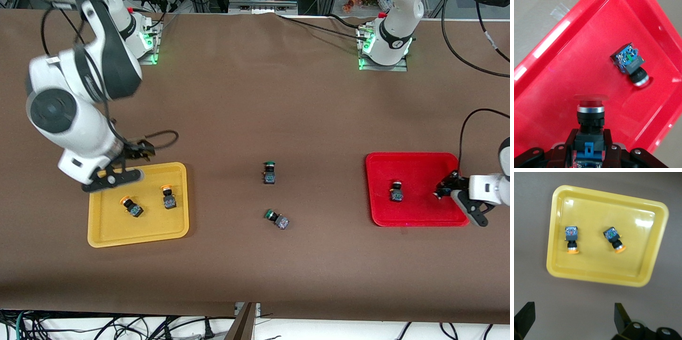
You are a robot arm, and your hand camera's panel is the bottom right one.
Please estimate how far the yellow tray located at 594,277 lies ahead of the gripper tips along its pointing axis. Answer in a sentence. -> Ignoring sideways offset, the yellow tray located at 594,277 is ahead of the fingertips along the gripper's pointing direction by 272 mm.
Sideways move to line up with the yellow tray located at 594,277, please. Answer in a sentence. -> The sideways correction needed to align the end effector with the yellow tray located at 594,277 is 45 mm to the right.
